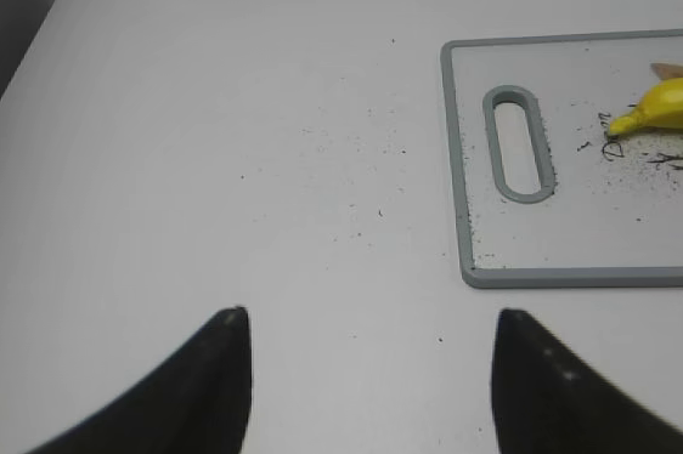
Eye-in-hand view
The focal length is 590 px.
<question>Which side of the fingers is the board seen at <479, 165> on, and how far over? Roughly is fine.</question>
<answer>Right by 0.08 metres</answer>
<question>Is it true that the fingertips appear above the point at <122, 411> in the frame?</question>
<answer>Yes</answer>
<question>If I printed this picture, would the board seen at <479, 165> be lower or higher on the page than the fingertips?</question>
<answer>Higher</answer>
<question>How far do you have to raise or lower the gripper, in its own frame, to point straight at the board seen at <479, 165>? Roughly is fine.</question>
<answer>Down by 0.05 metres</answer>
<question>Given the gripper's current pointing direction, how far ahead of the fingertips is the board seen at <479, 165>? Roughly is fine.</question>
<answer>0.30 metres</answer>
